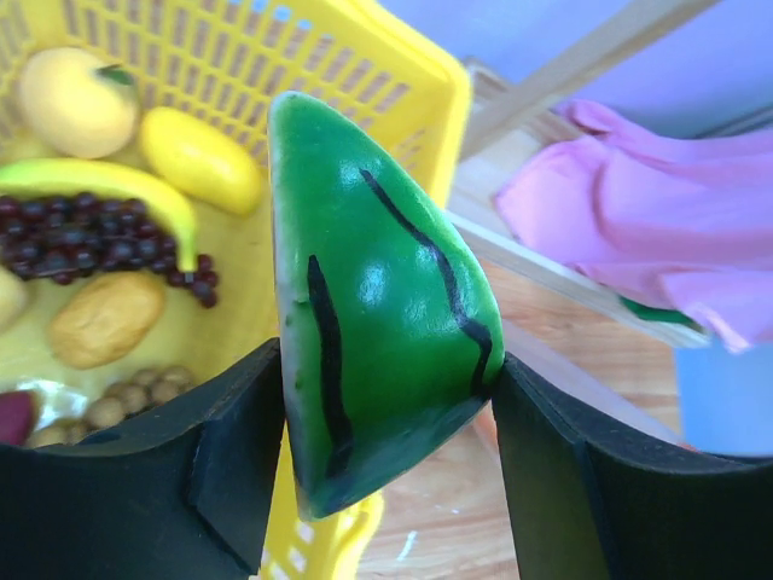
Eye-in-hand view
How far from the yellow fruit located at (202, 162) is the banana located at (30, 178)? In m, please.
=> 0.130
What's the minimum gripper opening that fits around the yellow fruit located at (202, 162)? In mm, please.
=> 64
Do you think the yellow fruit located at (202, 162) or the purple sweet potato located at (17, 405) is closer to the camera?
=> purple sweet potato
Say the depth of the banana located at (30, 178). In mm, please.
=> 371
